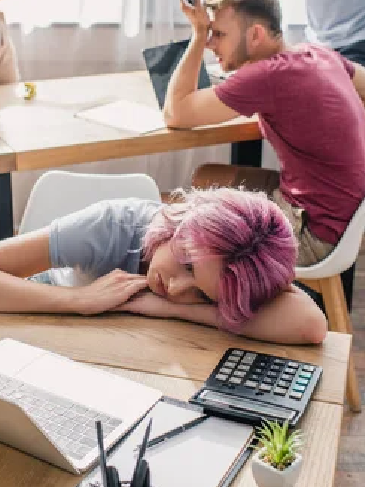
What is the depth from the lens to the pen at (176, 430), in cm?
114.2
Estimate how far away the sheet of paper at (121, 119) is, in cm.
256.1
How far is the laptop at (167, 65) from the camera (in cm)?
261.5
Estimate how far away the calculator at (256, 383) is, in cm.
122.7
